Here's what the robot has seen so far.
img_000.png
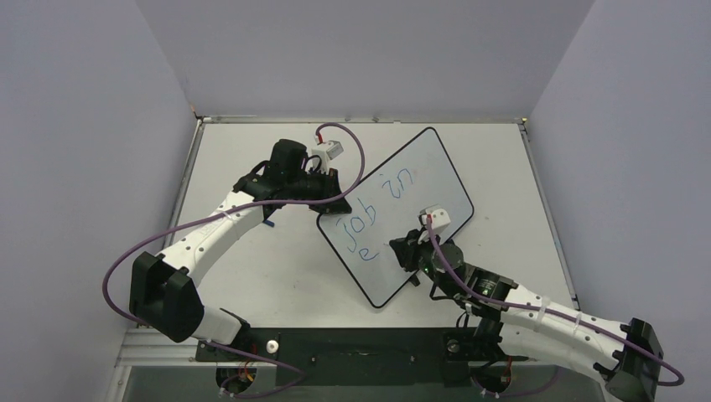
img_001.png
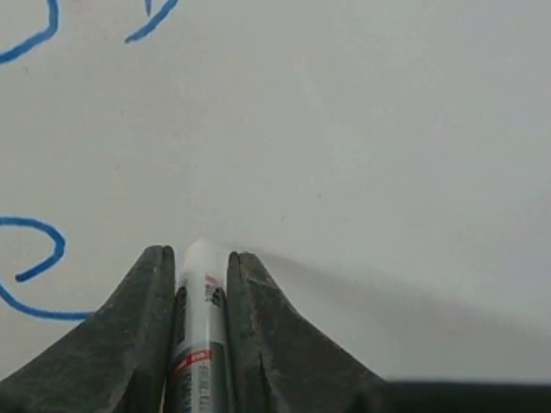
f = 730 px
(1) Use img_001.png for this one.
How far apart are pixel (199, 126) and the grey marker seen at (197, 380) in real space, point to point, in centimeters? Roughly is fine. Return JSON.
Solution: {"result_cm": 10}
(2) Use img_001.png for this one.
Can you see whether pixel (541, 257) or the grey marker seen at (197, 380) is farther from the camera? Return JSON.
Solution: {"result": "pixel (541, 257)"}
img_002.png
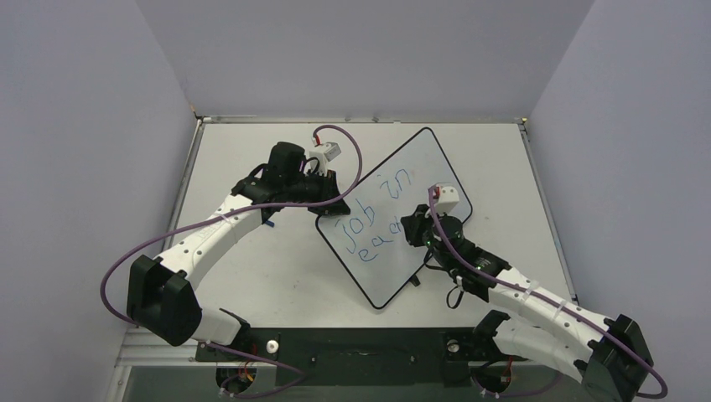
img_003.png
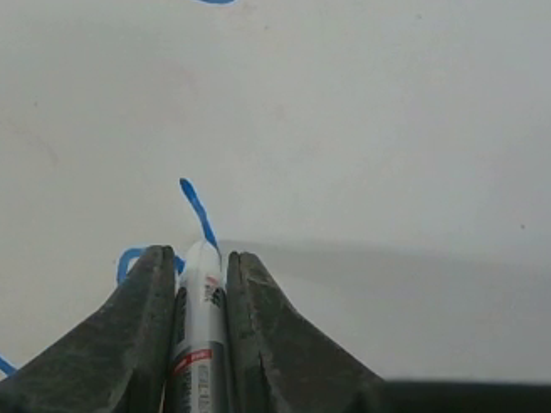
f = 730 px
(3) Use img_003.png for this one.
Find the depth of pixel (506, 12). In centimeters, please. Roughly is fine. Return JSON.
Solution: {"result_cm": 18}
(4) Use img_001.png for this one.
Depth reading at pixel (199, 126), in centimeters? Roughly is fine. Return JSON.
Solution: {"result_cm": 19}
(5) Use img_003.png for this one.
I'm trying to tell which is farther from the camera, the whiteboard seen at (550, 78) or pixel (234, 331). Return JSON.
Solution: {"result": "whiteboard seen at (550, 78)"}
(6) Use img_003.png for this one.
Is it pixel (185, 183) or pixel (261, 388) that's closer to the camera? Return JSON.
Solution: {"result": "pixel (261, 388)"}
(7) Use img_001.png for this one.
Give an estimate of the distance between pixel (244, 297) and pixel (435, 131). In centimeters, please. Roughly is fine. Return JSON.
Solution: {"result_cm": 10}
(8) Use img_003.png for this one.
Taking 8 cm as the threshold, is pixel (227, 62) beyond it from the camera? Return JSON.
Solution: {"result": true}
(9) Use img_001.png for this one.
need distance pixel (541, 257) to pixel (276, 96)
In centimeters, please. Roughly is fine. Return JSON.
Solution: {"result_cm": 9}
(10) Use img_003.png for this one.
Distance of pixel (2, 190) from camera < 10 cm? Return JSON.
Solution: {"result": false}
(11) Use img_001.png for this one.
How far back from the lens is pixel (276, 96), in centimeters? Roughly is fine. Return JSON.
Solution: {"result_cm": 19}
